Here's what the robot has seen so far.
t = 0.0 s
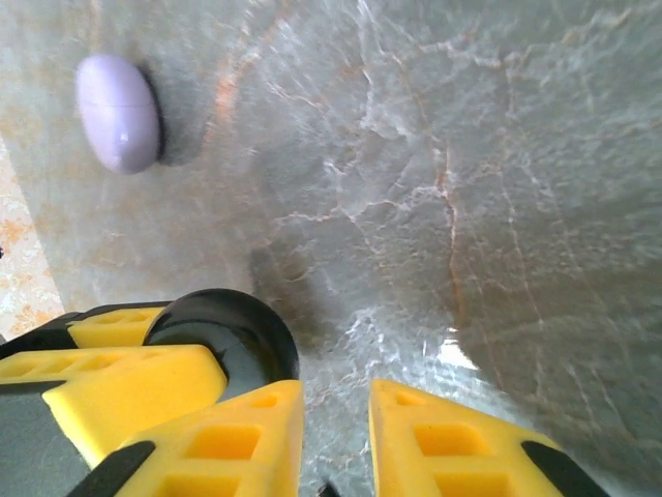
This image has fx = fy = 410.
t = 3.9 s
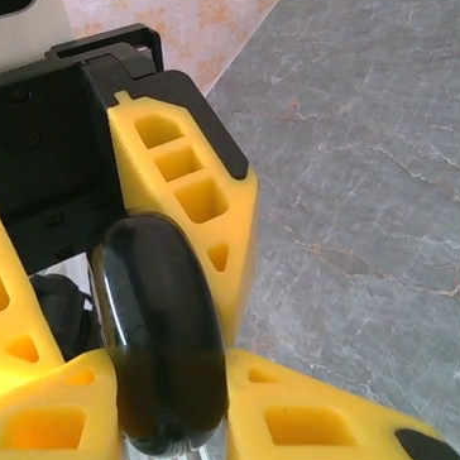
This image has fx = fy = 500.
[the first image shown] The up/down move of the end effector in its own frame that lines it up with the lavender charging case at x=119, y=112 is 2 inches up.
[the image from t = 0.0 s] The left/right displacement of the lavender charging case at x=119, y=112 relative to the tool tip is 3 inches left.
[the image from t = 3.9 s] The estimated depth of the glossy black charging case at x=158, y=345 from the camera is 3 inches.
